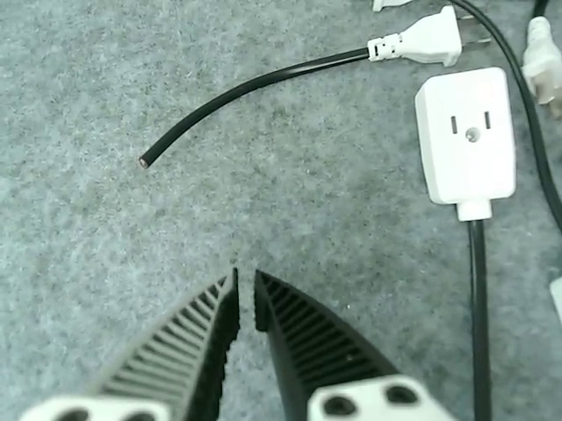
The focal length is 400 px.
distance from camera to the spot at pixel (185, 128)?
approx. 0.177 meters

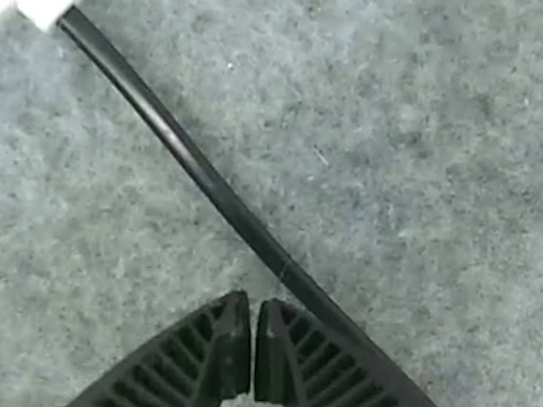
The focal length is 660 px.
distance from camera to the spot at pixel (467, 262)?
approx. 0.157 meters

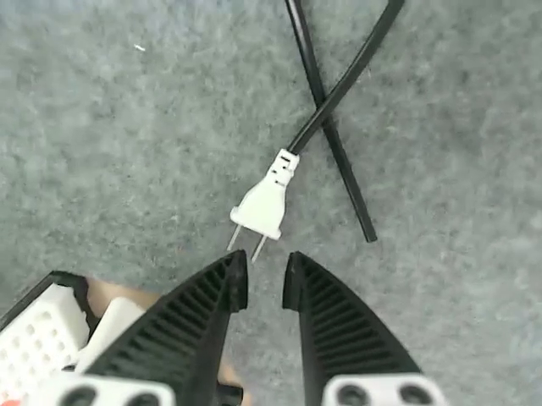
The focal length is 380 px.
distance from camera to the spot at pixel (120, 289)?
approx. 0.189 meters

